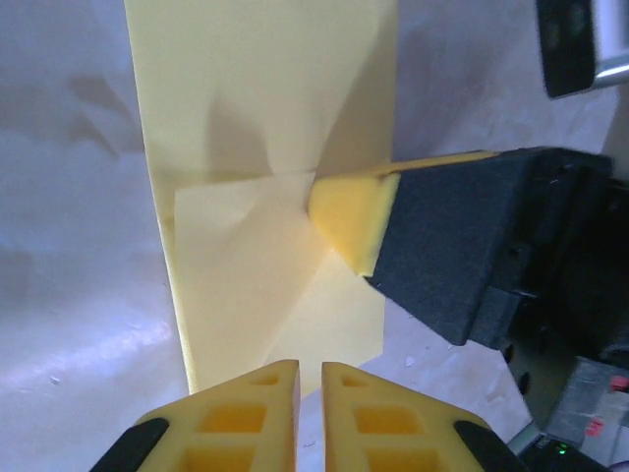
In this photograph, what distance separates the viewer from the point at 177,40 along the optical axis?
105 millimetres

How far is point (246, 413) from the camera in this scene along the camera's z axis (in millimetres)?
71

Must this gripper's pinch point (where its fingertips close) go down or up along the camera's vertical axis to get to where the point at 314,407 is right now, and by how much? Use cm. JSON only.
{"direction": "down", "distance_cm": 4.3}

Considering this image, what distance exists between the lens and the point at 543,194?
10.7cm

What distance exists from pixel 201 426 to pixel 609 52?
13.4 cm

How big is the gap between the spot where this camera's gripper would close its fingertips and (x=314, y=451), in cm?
11.3

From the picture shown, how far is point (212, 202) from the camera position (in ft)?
0.404

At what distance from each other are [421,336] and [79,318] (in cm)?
16.8

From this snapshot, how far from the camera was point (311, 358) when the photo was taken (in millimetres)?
167

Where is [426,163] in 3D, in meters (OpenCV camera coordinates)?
(0.042, -0.027, 0.136)

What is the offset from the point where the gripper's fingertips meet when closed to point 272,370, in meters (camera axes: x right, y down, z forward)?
(-0.008, -0.006, -0.010)

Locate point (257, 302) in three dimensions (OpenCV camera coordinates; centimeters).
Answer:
(-1.9, 2.3, 14.3)

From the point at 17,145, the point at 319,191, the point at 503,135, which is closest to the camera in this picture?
the point at 17,145

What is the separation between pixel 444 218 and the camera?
4.28 inches

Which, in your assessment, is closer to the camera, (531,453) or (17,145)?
(17,145)

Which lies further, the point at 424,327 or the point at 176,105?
the point at 424,327

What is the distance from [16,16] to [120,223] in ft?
0.172

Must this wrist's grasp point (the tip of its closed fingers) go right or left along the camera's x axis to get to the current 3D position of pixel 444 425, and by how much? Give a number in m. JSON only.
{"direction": "right", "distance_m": 0.021}

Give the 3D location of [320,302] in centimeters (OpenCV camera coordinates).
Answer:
(0.5, 2.6, 16.2)

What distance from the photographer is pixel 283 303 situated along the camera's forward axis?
0.493 feet

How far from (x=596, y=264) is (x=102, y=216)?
0.130 meters

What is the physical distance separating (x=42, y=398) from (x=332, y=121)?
127 mm

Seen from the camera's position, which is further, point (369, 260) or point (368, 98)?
point (368, 98)

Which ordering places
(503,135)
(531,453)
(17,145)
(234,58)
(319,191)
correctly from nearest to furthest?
(17,145) < (234,58) < (319,191) < (503,135) < (531,453)

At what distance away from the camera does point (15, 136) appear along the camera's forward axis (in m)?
0.090

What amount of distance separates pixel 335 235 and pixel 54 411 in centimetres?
9.9

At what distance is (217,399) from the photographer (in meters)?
0.071
